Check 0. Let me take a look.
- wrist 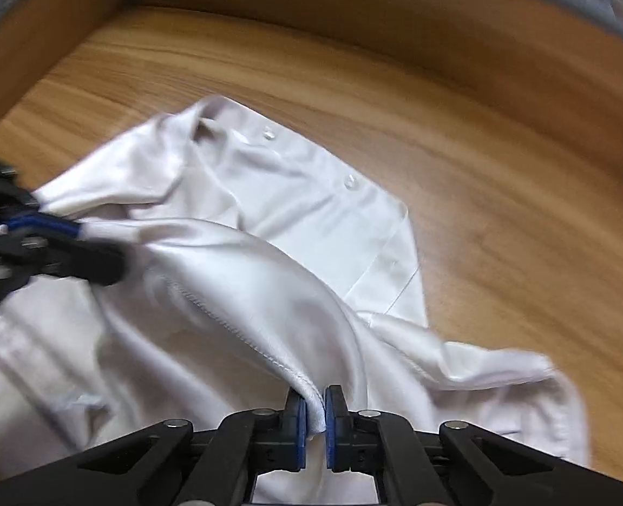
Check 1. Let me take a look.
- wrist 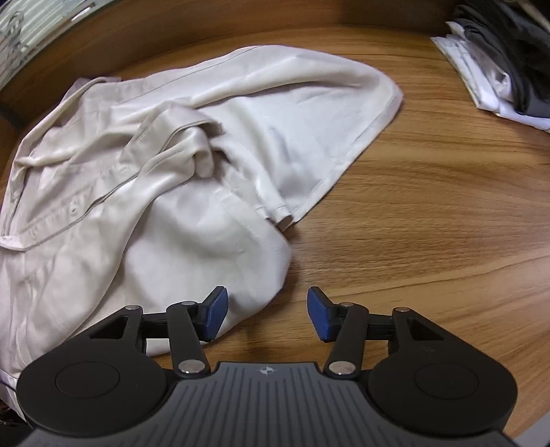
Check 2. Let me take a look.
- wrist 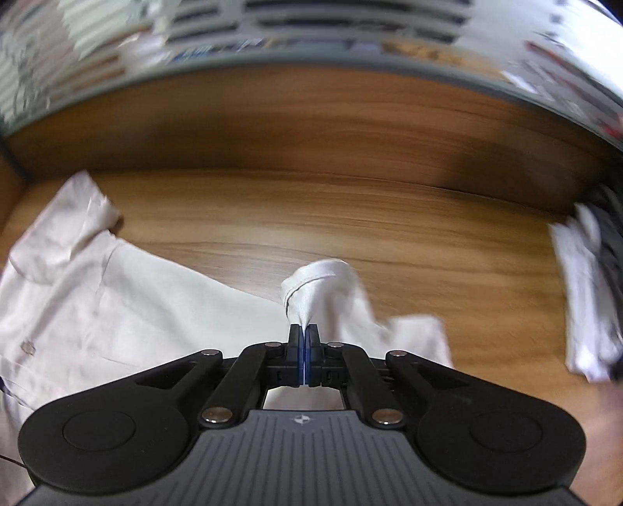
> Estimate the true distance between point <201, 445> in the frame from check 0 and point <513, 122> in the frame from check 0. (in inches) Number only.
14.7
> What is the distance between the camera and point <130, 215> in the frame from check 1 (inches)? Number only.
7.7
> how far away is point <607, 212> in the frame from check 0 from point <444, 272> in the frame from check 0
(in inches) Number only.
6.8
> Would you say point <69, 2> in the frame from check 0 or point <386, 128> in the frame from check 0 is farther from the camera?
point <69, 2> in the frame from check 0
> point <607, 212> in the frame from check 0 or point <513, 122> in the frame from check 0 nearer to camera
point <607, 212> in the frame from check 0
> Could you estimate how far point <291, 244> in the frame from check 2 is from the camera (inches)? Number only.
10.7
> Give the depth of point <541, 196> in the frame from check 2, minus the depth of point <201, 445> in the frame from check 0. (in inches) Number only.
7.2
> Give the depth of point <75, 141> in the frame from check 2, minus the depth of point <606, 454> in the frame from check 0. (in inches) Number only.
4.4
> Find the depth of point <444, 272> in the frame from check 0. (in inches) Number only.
11.0
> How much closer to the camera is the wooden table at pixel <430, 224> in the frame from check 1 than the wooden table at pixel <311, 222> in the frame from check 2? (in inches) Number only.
3.8
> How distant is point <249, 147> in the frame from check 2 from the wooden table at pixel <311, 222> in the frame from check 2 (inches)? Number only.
4.5
